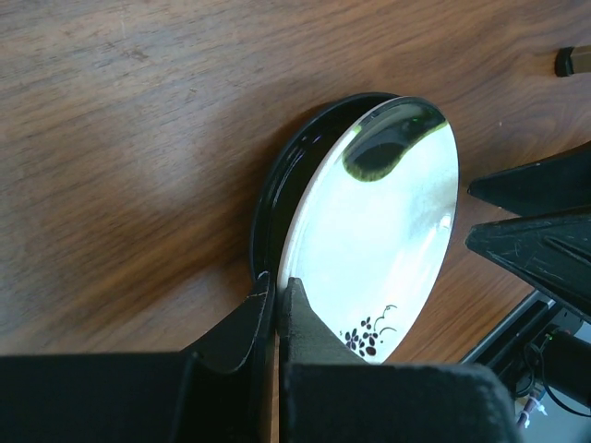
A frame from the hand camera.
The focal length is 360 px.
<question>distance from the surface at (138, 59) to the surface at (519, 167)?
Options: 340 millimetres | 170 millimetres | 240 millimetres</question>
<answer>240 millimetres</answer>
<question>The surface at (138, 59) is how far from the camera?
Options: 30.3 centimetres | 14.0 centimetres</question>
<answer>14.0 centimetres</answer>
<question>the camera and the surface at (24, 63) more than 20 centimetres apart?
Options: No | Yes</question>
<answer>No</answer>
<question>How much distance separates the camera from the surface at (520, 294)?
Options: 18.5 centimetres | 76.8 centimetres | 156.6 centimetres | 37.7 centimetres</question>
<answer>37.7 centimetres</answer>
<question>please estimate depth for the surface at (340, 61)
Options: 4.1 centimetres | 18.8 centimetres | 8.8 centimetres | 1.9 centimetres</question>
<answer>18.8 centimetres</answer>
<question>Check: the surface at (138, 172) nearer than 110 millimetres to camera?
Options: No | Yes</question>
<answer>No</answer>
